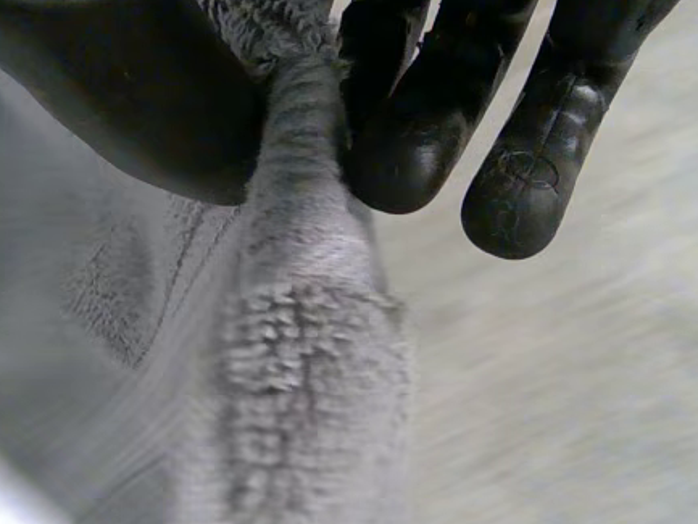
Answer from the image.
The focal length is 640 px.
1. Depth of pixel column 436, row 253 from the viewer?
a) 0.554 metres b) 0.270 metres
a
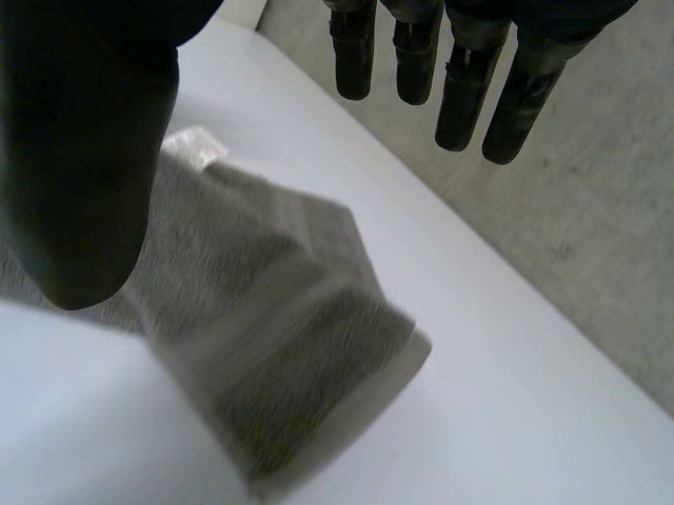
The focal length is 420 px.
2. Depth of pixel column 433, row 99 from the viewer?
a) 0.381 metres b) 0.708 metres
b
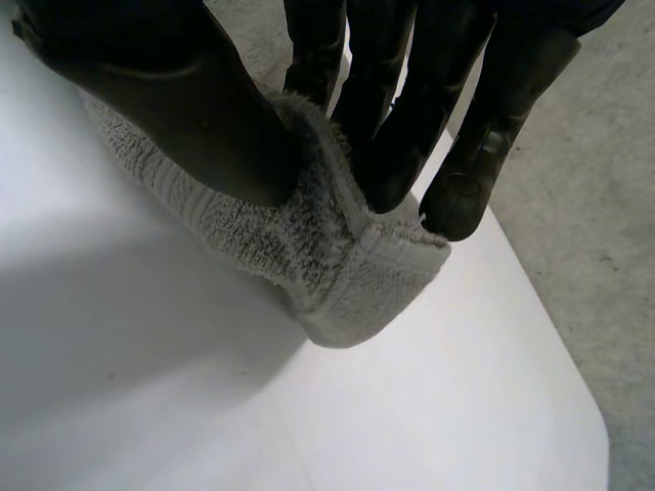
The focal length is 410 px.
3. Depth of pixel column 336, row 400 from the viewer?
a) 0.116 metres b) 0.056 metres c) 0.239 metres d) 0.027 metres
c
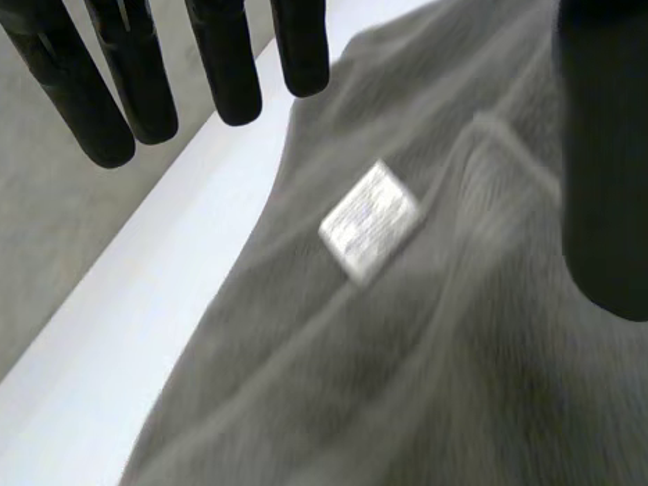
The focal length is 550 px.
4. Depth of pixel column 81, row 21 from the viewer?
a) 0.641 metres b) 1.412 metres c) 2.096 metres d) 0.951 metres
a
